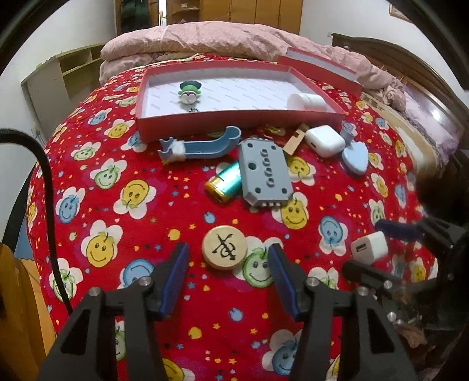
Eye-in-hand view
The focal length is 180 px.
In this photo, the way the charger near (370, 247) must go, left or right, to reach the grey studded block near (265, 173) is left.
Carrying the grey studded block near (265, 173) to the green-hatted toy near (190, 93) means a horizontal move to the left in the frame.
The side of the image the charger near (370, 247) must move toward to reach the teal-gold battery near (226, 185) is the left.
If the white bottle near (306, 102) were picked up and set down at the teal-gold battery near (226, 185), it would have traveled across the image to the left.
